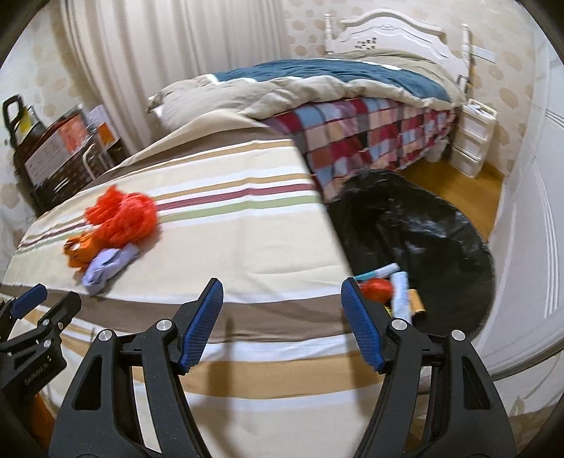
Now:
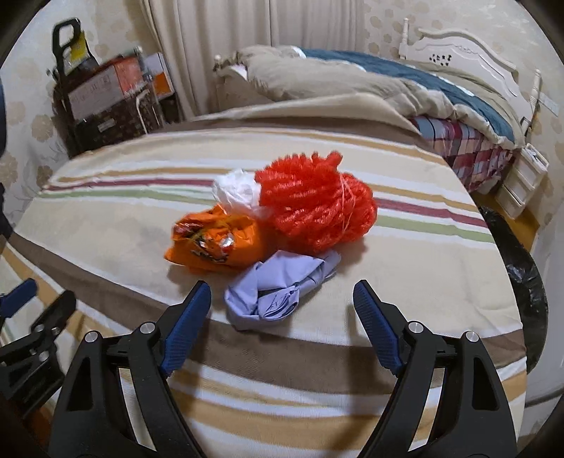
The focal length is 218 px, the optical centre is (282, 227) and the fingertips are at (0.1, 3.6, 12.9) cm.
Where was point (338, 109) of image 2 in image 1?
[188, 134]
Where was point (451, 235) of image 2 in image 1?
[242, 210]
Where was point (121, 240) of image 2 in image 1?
[57, 264]
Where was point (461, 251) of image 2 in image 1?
[245, 222]
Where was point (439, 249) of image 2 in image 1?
[221, 226]
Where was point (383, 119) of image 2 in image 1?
[224, 128]
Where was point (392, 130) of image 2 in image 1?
[237, 133]
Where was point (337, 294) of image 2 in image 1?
[134, 270]
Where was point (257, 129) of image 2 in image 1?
[137, 170]
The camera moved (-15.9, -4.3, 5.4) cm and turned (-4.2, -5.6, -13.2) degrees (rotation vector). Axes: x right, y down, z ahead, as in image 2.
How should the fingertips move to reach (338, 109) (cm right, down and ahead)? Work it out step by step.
Match in image 1: (188, 134)
Lens distortion: too large to triangulate
Estimated depth: about 25.5 cm
Right of the camera: about 7.5 cm
Down from the camera: about -15.8 cm
Offset = (right, down, depth) - fingertips = (7.5, -15.8, 25.5) - (0.1, 3.6, 12.9) = (7.4, -19.4, 12.6) cm
Between the fingers? no
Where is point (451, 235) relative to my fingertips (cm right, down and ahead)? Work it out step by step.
Match in image 1: (242, 210)
Lens distortion: too large to triangulate
Estimated depth: about 14.8 cm
Right of the camera: about 14.7 cm
Down from the camera: about 0.7 cm
Offset = (right, down, depth) - fingertips = (14.7, 0.7, 14.8) - (0.1, 3.6, 12.9) = (14.6, -2.9, 1.9) cm
Between the fingers? no
